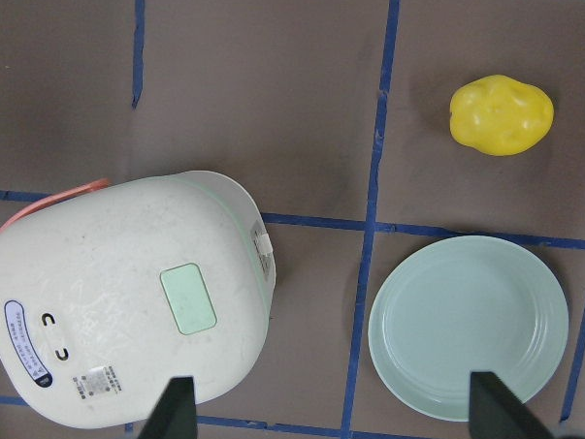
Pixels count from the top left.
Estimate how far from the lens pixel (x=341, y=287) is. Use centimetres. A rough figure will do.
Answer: Approx. 48 centimetres
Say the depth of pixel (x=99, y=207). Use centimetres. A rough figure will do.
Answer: Approx. 29 centimetres
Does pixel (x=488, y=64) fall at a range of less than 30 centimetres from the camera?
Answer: No
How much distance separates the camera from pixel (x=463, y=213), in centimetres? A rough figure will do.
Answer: Approx. 46 centimetres
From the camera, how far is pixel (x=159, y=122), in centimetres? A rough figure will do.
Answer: Approx. 46 centimetres
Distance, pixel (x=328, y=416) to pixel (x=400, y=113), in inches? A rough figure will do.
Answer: Approx. 13 inches
